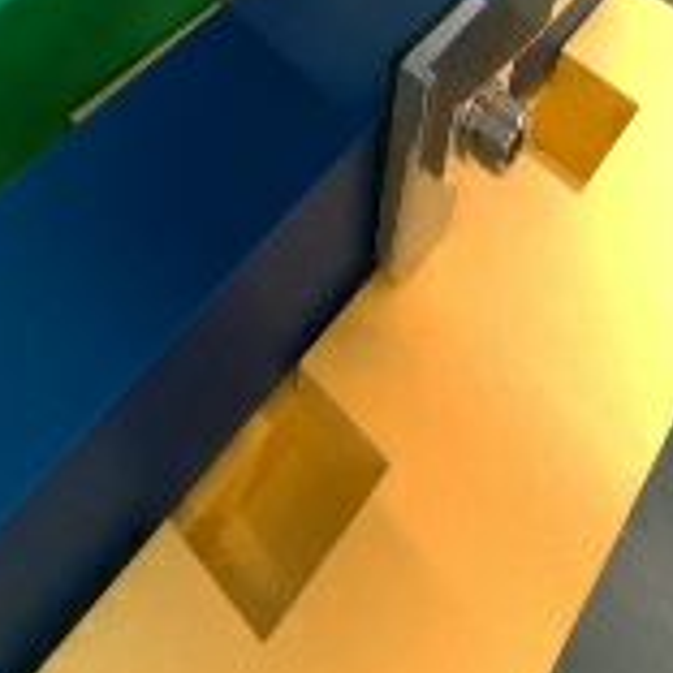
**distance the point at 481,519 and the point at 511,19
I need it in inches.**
2.5 inches.

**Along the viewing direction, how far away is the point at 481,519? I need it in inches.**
4.8 inches.

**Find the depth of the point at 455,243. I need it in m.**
0.146 metres.

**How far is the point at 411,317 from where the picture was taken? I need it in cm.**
13.7 centimetres.

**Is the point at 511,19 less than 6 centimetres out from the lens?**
Nope.

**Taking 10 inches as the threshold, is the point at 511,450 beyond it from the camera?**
Nope.

